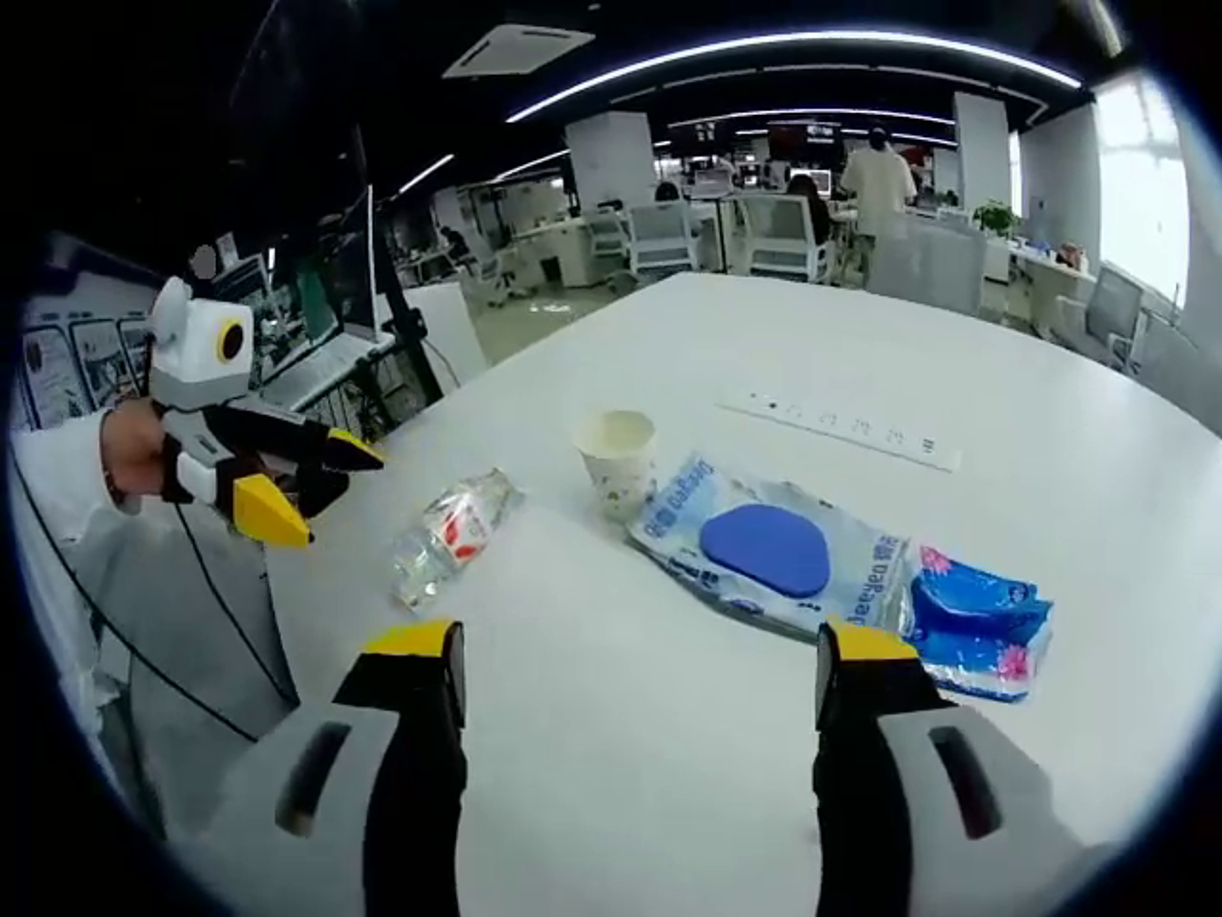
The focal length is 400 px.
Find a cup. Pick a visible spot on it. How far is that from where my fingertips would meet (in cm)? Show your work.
Where the fingertips would meet: pixel (665, 610), depth: about 12.8 cm
Cup: pixel (613, 440), depth: about 36.4 cm
Ahead = object depth - fingertip depth = 36.4 - 12.8 = 23.6 cm
Right of the fingertips: about -2.8 cm
Down from the fingertips: about -6.0 cm
Total distance = sqrt(ahead^2 + right^2 + down^2) = sqrt(23.6^2 + (-2.8)^2 + (-6.0)^2) = 24.5 cm
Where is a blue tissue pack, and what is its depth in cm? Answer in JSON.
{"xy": [766, 549], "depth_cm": 29.5}
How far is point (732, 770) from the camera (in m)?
0.176
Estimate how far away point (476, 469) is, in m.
0.469
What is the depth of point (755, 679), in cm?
22.5
